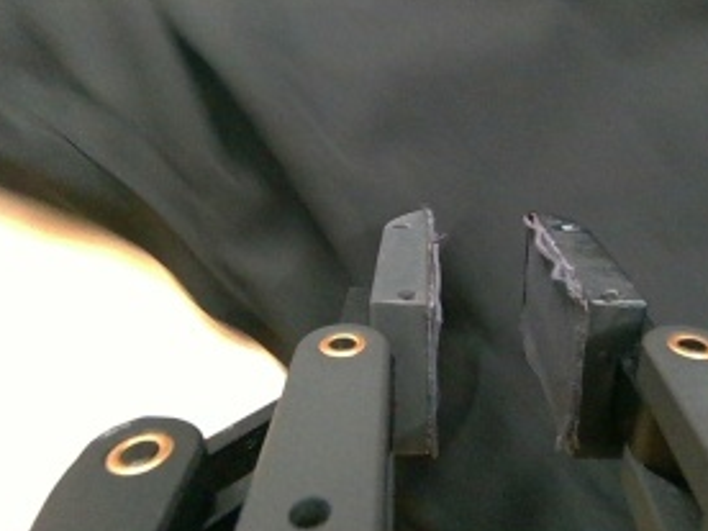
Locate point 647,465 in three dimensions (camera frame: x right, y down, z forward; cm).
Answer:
(3.7, 2.6, 6.7)

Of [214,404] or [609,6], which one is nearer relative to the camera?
[214,404]

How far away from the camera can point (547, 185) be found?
17.1 cm

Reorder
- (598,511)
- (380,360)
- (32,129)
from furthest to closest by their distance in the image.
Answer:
1. (32,129)
2. (598,511)
3. (380,360)

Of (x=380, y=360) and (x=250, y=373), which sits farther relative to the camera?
(x=250, y=373)

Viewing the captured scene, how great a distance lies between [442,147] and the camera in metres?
0.173

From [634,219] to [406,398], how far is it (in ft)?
0.410

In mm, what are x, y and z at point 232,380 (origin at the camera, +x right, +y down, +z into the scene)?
(-28, 27, 135)

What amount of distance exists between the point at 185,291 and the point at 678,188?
0.153 metres

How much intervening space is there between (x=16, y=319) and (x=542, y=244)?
130 millimetres

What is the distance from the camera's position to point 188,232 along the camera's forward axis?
15.2 centimetres

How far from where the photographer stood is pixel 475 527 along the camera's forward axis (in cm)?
11.9

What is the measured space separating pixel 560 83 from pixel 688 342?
0.137 meters

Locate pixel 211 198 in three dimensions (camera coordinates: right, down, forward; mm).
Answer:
(-39, -19, 161)

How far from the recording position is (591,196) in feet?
0.558

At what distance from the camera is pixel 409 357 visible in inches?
3.10

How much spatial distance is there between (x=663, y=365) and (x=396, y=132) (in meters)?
0.124

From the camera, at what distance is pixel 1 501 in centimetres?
13.1

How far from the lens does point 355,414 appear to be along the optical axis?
2.44 inches

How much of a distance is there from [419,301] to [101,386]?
3.89 inches

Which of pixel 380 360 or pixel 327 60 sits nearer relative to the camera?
pixel 380 360

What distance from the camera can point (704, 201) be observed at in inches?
6.56

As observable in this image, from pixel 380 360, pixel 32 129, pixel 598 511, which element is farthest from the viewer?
pixel 32 129
